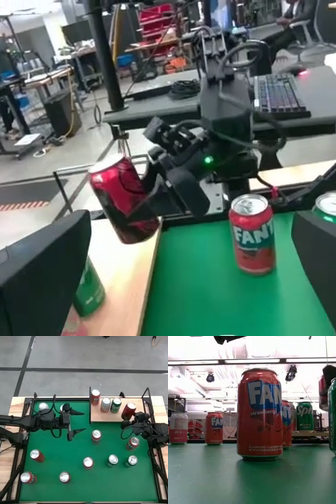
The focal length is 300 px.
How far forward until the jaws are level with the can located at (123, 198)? approximately 0.27 m
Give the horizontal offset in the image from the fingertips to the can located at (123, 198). left: 0.07 m
